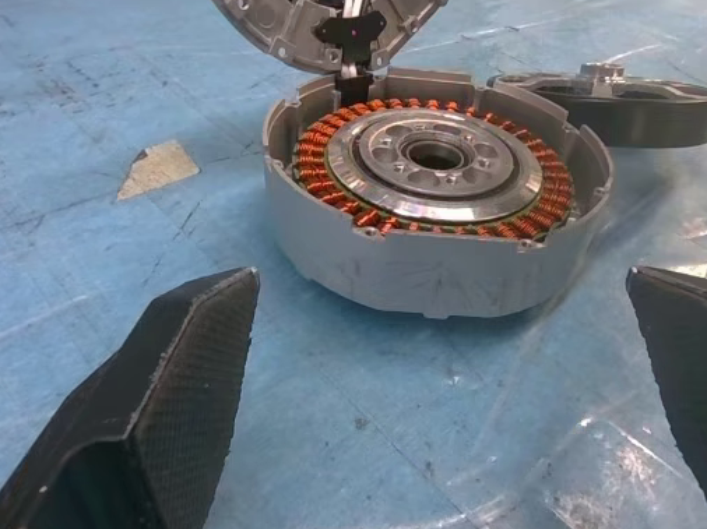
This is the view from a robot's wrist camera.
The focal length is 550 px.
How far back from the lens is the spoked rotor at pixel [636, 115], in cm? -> approx. 16.6 cm
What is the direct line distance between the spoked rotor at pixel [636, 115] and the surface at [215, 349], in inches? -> approx. 5.9 in
